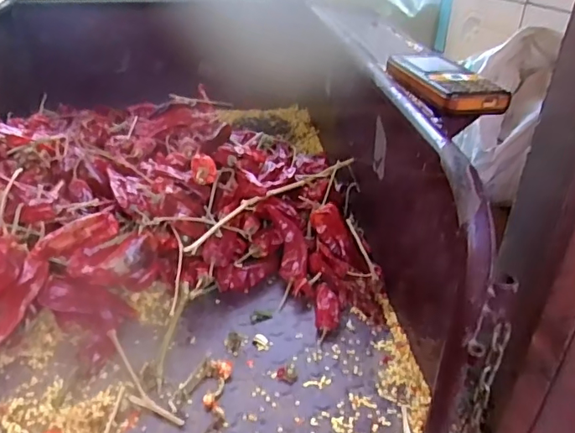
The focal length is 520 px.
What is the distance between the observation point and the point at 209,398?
1.449ft

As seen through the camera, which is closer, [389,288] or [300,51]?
[389,288]

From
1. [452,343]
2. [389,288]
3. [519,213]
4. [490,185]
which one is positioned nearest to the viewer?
[452,343]

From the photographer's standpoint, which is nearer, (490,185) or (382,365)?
(382,365)

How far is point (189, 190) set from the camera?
1.983 ft

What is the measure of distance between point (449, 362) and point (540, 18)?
4.043ft

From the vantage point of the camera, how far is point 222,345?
504mm

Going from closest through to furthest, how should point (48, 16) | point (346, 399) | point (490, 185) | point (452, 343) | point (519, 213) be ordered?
point (452, 343) → point (346, 399) → point (519, 213) → point (48, 16) → point (490, 185)

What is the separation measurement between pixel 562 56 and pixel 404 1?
42.22 inches

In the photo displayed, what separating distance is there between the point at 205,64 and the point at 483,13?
906 mm

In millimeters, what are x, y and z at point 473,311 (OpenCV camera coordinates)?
(123, 63, 343)

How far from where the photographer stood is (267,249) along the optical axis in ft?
1.967

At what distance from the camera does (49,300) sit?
0.512 metres

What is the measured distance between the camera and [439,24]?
1.612m

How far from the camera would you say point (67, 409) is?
43.8 centimetres

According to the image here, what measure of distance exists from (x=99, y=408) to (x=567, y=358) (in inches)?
21.40

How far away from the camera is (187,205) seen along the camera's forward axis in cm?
58.4

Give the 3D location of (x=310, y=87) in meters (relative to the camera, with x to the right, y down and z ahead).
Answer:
(0.046, -0.256, 1.032)

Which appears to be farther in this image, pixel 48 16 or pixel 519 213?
pixel 48 16

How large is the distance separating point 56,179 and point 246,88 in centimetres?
50.7

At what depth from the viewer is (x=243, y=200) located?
60.2 cm

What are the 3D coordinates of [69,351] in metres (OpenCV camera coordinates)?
(-0.207, 0.128, 0.494)

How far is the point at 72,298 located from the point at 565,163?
0.604 metres
